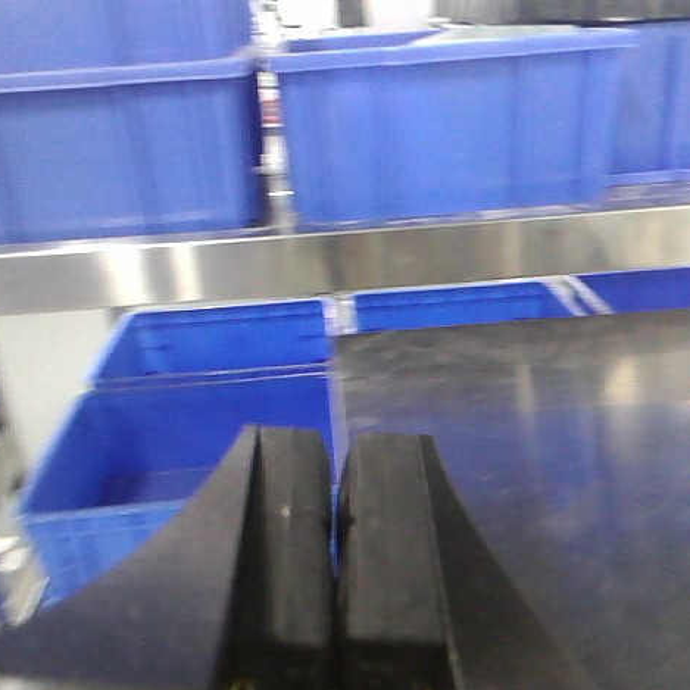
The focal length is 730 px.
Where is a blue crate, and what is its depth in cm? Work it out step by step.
Pixel: (411, 125)
Edge pixels: (285, 133), (614, 112)
Size in the image = √((614 - 285)² + (133 - 112)²) = 330 px
True size ≈ 32.0 cm
Depth = focal length × true size / size in the image = 730 × 32.0 / 330 = 70.8 cm
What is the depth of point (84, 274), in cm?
70.1
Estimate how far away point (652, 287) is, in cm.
117.1
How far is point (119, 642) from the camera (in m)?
0.062
